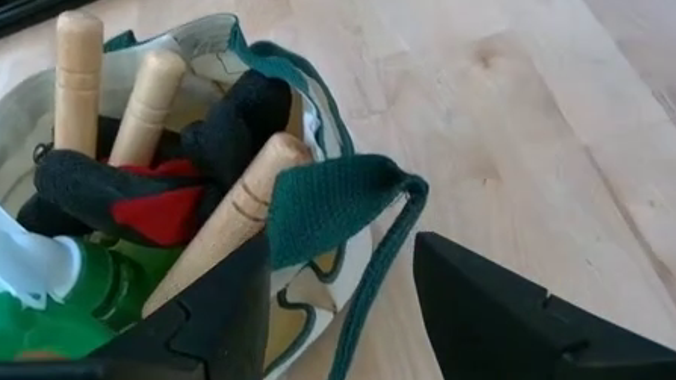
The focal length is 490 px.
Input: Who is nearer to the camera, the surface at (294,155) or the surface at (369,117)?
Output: That would be the surface at (294,155).
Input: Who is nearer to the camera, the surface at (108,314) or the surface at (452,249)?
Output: That would be the surface at (452,249).
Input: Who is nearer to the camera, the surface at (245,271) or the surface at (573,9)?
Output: That would be the surface at (245,271).
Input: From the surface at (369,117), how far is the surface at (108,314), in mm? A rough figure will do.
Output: I'd say 207 mm.
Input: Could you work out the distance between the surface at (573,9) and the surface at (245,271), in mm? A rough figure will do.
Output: Close to 319 mm.
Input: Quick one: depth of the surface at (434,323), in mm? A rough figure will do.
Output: It's about 98 mm away.
